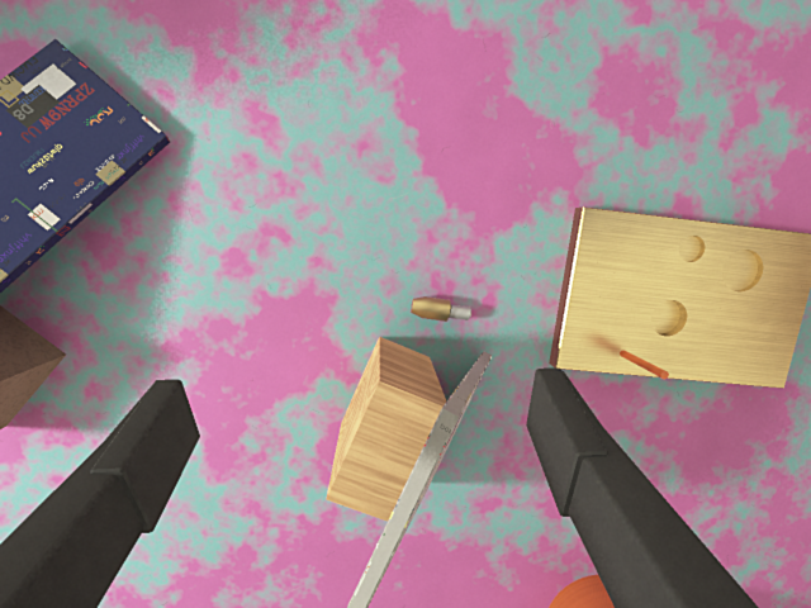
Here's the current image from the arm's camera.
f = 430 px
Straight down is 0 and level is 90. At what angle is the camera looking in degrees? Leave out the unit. 11
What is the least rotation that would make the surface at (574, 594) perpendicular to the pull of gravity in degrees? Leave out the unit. 86
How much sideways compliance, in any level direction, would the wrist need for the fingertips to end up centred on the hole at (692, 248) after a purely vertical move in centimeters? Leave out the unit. 19.7
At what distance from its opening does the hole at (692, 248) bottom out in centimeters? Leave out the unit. 0.4
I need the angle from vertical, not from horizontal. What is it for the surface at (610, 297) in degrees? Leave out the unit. 90
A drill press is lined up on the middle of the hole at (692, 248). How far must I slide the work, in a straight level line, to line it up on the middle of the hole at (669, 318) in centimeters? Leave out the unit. 4.4
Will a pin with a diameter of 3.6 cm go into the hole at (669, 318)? No.
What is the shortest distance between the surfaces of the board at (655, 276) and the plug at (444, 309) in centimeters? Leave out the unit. 5.7
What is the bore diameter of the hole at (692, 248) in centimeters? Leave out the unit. 1.6
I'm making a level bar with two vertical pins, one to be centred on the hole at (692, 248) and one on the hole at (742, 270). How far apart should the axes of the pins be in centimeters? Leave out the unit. 3.7
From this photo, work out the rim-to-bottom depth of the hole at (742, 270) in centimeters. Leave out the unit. 0.4
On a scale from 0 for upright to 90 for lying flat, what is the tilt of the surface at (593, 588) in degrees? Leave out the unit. 4
